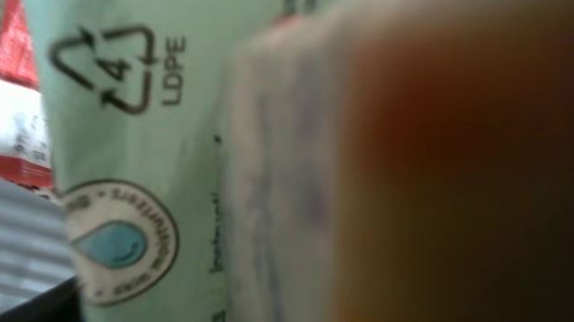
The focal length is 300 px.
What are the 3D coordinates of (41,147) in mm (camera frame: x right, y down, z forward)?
(-81, -5, 97)

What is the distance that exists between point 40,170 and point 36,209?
62 millimetres

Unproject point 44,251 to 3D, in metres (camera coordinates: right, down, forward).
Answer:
(-0.126, 0.047, 0.151)

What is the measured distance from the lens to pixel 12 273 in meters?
0.15

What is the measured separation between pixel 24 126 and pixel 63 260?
0.309ft

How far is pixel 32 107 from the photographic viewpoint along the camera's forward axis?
0.303 ft

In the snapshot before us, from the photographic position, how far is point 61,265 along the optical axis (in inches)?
6.10

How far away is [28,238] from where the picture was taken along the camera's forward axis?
0.15 metres

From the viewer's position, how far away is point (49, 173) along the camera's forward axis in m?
0.10

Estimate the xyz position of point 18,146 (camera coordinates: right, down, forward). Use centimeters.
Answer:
(-8.8, -0.5, 9.6)

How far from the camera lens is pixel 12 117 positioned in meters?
0.09

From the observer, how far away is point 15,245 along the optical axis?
0.15 metres

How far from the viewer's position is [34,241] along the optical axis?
14.9 centimetres

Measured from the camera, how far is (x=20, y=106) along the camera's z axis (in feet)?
0.30
